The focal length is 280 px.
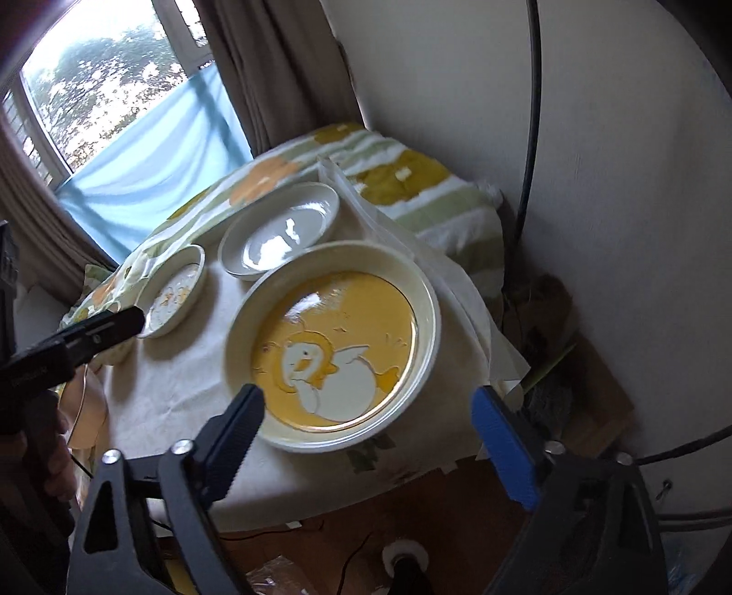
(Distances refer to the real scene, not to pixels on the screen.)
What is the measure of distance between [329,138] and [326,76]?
1.403 ft

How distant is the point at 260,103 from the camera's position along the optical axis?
0.998 meters

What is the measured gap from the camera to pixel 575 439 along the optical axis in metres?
0.735

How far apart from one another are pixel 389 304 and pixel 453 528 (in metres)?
0.671

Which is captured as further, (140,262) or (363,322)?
(140,262)

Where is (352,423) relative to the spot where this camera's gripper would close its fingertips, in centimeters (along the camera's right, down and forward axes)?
(-1.2, 5.3, 8.5)

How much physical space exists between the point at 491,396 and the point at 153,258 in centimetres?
125.7

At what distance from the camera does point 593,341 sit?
24.71 inches

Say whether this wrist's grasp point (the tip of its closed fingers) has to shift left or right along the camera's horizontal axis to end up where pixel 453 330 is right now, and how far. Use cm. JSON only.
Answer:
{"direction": "right", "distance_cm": 7.6}

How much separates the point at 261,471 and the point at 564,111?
2.521 feet

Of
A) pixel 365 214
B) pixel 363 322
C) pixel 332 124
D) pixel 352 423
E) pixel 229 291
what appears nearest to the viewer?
pixel 352 423

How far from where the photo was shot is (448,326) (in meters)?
0.244

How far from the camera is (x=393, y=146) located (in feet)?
2.740

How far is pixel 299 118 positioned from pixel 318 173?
3.538ft

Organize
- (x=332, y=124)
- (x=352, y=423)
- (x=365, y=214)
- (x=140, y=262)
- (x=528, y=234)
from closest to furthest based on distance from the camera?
(x=352, y=423)
(x=365, y=214)
(x=528, y=234)
(x=140, y=262)
(x=332, y=124)

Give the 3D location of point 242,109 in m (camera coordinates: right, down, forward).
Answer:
(-0.598, -0.974, 1.000)

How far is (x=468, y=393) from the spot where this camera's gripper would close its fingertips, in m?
0.118

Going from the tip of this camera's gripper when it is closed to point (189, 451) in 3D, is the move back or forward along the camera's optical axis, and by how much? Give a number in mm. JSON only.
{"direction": "back", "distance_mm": 68}

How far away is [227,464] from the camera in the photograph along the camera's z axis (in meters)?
0.068

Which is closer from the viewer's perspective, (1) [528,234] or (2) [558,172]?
(2) [558,172]

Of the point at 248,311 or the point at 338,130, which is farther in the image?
the point at 338,130

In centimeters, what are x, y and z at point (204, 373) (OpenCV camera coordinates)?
(-19.7, 7.5, 29.6)

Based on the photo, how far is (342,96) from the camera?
1113 mm

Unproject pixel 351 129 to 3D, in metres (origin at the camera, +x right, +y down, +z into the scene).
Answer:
(-0.065, -0.778, 1.024)

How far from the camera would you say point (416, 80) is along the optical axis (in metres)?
0.707

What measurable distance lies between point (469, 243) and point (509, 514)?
712mm

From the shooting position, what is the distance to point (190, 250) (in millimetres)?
425
